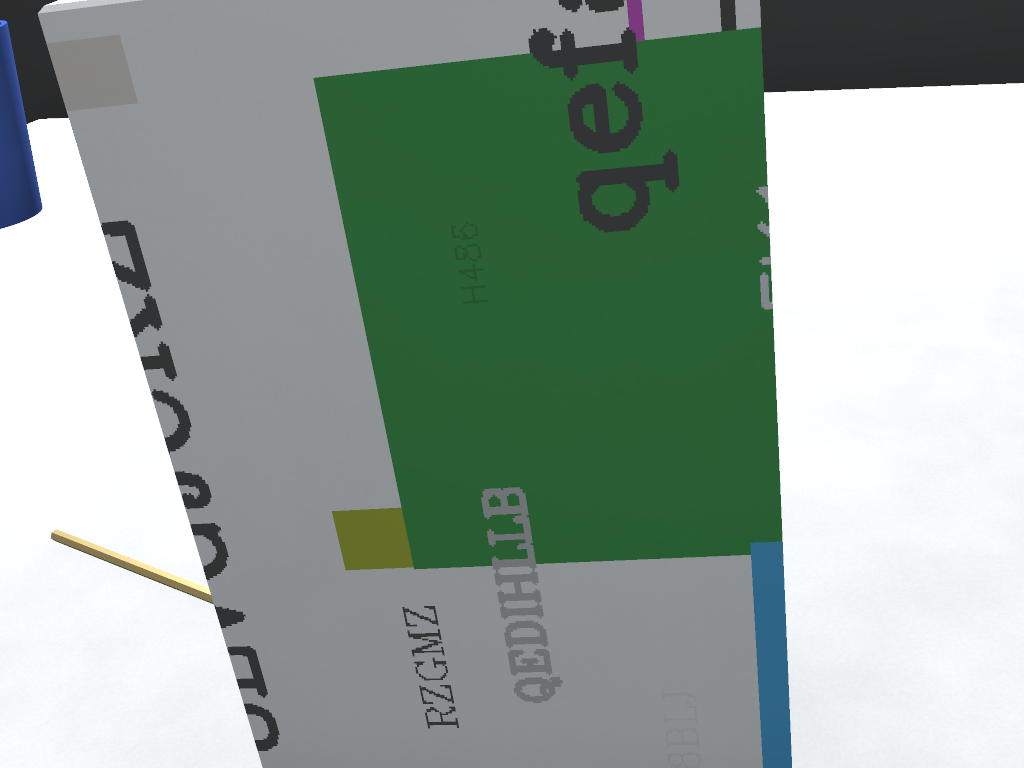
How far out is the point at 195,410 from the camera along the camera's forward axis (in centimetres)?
18.7

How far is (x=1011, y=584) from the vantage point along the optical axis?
0.929 ft

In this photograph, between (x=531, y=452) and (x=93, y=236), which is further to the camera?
(x=93, y=236)

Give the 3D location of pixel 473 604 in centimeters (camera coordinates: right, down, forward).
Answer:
(-0.6, 3.6, 19.7)

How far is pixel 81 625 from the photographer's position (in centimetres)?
31.9

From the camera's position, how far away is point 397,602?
0.653 feet

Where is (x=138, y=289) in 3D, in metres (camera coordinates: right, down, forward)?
(-0.055, -0.014, 0.178)

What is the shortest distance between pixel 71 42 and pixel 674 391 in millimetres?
96

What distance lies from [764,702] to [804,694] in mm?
65

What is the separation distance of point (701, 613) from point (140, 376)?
0.325 m

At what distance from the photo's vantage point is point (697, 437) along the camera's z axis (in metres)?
0.178

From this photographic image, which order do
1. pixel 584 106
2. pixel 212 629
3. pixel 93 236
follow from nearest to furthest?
pixel 584 106 < pixel 212 629 < pixel 93 236

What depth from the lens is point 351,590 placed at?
0.199 meters

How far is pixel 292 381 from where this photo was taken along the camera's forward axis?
7.17 inches

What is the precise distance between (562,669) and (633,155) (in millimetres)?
89

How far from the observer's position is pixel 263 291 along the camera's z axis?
17.6 cm

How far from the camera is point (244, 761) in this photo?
264mm

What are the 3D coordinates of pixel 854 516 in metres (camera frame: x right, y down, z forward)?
(0.090, 0.035, 0.317)

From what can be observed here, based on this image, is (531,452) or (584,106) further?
(531,452)

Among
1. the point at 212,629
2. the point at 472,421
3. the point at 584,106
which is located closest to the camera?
the point at 584,106

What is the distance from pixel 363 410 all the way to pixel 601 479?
38mm

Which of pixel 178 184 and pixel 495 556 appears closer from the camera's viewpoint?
pixel 178 184
